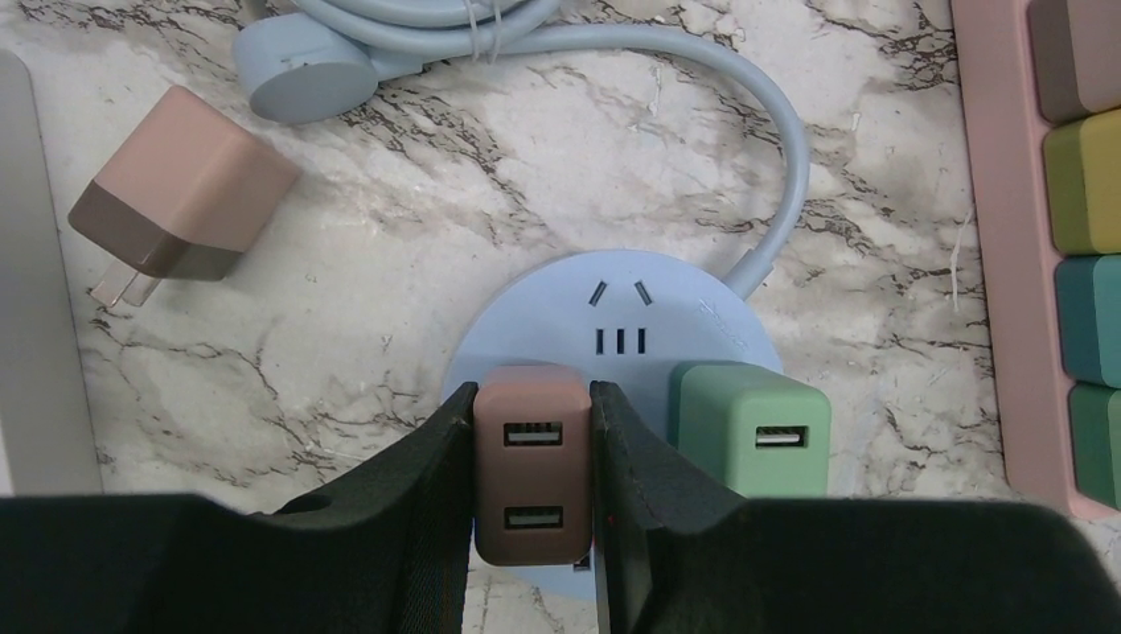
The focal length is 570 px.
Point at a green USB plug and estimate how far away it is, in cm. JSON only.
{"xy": [748, 429], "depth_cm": 12.8}
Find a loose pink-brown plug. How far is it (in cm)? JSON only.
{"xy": [177, 198], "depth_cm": 14.0}
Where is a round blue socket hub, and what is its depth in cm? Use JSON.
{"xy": [620, 312], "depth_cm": 16.6}
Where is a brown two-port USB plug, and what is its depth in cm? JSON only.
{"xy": [532, 462], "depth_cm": 12.0}
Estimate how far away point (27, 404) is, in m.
0.158
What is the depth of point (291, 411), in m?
0.187
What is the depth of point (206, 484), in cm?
18.6
